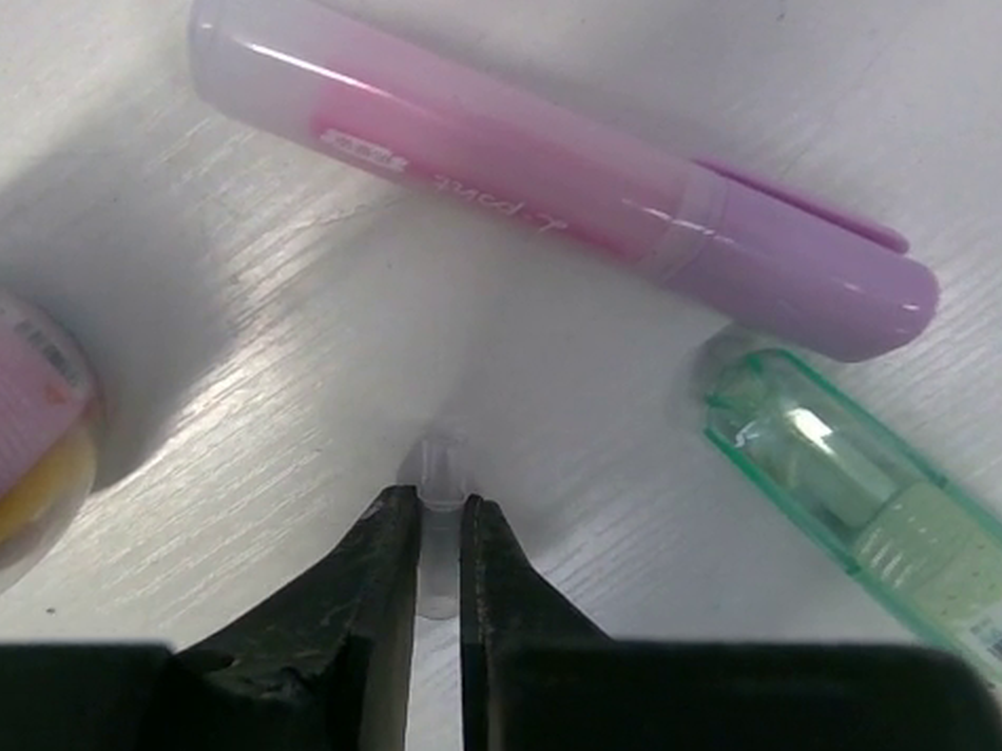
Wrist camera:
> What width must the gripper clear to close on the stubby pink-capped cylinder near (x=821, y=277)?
0.017 m
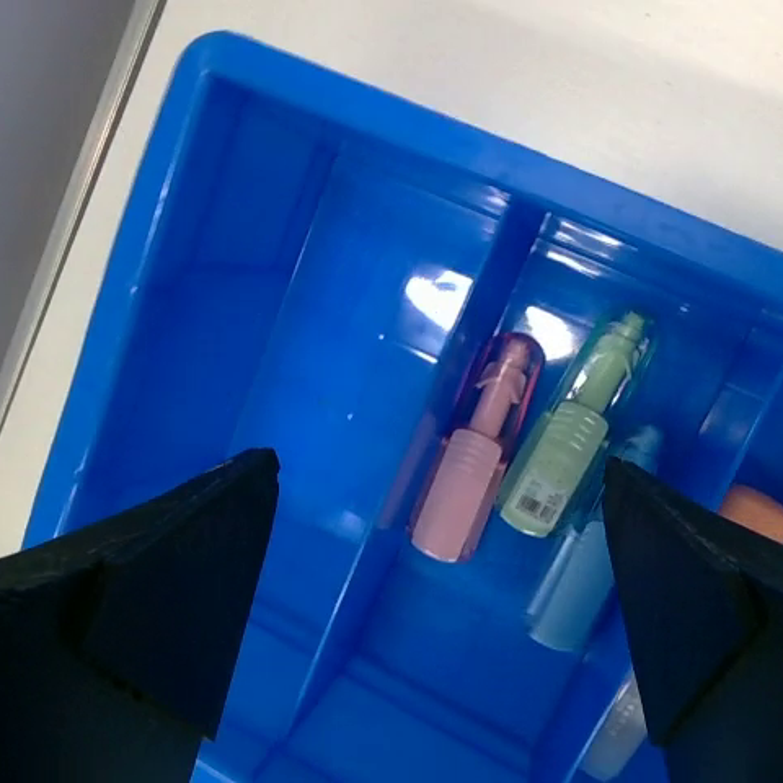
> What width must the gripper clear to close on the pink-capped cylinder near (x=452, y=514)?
0.022 m
